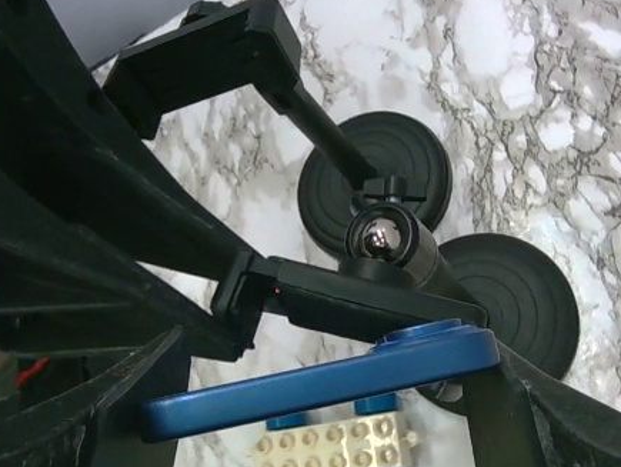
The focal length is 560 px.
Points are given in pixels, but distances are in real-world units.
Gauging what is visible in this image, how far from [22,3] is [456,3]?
340 mm

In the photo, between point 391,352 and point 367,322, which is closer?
point 391,352

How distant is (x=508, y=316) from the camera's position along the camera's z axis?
1.035 feet

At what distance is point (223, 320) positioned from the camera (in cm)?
17.5

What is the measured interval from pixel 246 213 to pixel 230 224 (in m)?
0.016

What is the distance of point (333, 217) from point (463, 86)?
0.431 feet

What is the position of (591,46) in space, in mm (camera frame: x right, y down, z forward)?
(186, -123, 363)

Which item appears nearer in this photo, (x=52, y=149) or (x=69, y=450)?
(x=69, y=450)

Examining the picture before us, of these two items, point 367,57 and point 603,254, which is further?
point 367,57

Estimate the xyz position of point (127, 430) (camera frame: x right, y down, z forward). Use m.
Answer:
(-0.034, 0.037, 0.106)

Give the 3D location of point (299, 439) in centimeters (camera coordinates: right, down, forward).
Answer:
(-0.7, 12.6, 33.8)

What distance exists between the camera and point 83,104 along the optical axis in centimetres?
17.6

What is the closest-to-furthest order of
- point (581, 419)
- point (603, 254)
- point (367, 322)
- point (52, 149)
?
point (581, 419) → point (367, 322) → point (52, 149) → point (603, 254)

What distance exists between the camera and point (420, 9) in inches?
17.13

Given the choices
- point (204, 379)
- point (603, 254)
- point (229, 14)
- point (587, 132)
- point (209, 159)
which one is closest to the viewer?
point (229, 14)

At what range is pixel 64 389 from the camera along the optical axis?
469 mm

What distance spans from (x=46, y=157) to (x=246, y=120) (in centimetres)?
30.3

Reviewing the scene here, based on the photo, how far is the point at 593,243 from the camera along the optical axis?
0.323 meters

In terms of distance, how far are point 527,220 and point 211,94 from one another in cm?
21.6

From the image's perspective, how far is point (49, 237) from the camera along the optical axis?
0.510 feet

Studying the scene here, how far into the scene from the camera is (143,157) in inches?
7.34

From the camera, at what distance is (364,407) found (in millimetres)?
329

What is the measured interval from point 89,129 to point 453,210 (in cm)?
25.4
